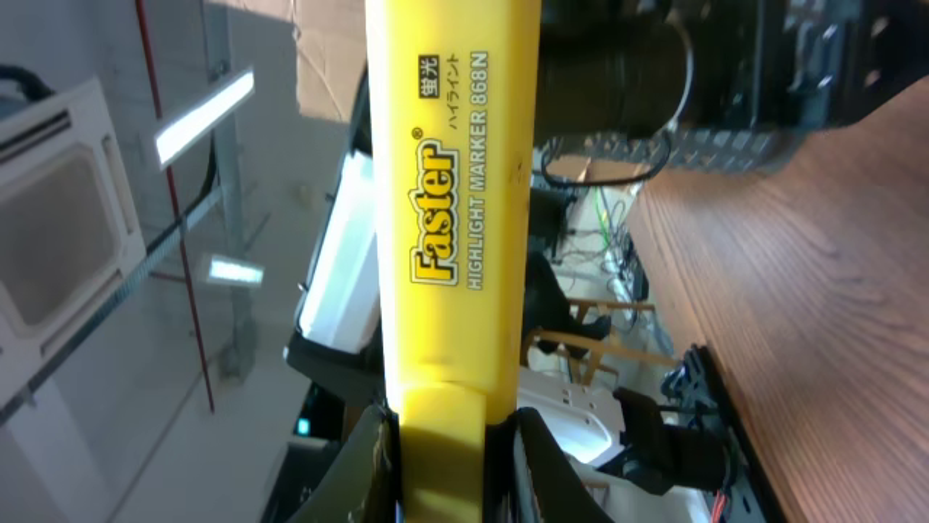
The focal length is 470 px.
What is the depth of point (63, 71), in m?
2.71
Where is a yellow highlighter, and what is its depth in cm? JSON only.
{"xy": [453, 48], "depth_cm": 6.7}
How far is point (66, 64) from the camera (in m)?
2.71
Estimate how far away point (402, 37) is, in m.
0.07
